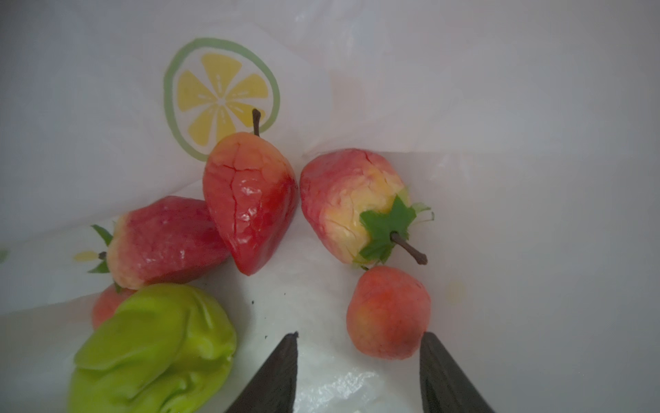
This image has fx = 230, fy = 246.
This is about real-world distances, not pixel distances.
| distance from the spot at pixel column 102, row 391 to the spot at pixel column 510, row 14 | 30 cm |
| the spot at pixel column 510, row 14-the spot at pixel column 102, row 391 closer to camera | the spot at pixel column 102, row 391 |
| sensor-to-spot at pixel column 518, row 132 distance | 14 cm |
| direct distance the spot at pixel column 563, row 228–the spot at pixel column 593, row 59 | 11 cm |
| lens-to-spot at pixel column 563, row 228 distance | 12 cm |
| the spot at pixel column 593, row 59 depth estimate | 14 cm |
